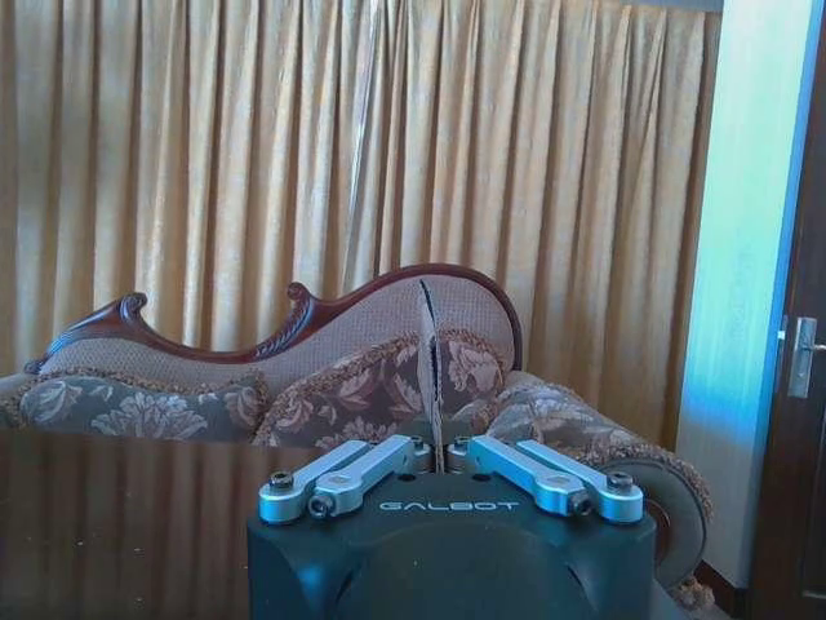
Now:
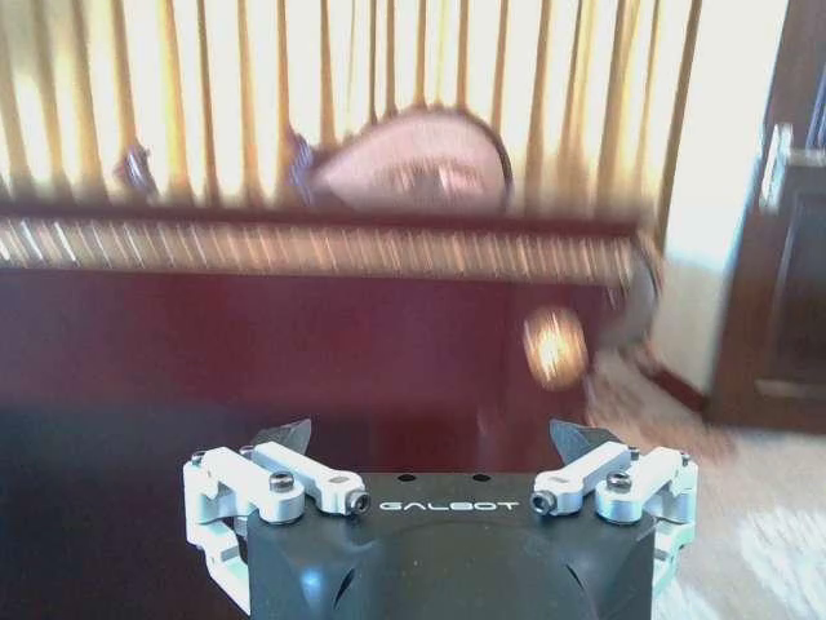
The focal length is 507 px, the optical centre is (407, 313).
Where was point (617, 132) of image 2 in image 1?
[622, 286]
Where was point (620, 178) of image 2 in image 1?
[626, 332]
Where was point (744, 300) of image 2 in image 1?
[780, 493]
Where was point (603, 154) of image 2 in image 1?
[608, 307]
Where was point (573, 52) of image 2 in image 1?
[577, 210]
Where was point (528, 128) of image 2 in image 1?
[533, 280]
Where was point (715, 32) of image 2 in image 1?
[720, 209]
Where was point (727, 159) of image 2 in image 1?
[745, 336]
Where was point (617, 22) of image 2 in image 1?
[618, 185]
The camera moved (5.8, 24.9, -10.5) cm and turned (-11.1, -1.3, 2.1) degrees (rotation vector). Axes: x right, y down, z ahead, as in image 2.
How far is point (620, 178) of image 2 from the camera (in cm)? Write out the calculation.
Match in image 1: (626, 332)
Lens distortion: small
With the camera's turn undone = (626, 332) rotated by (11.1, 1.3, -2.1) degrees = (642, 224)
Disparity in y = 224 - 178 = 46 px
Pixels from centre = 224 - 313 = -89 px
Depth = (focal length * move down - pixels from centre * move ahead) / disparity = (507 * 24.9 - (-89) * (-10.5)) / 46 = (12624.3 - 934.5) / 46 = 11689.8 / 46 = 254.1 cm
